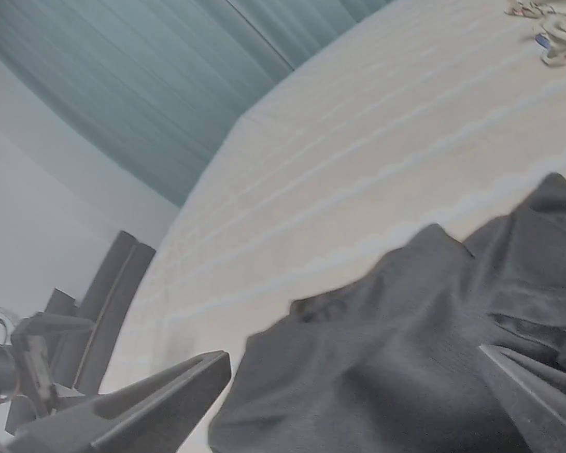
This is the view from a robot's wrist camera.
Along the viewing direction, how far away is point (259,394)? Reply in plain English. In camera coordinates, point (259,394) has a depth of 16.8 cm.
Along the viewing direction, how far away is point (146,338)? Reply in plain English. In camera coordinates, point (146,338) has a depth of 50.4 cm.
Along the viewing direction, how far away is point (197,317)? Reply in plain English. In camera coordinates, point (197,317) has a depth of 36.8 cm.
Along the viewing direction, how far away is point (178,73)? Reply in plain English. In camera coordinates, point (178,73) has a depth of 154.6 cm.
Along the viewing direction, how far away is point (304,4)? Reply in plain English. In camera coordinates, point (304,4) has a depth of 111.8 cm.
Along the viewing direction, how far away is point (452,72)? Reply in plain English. In camera coordinates, point (452,72) has a depth of 24.6 cm.
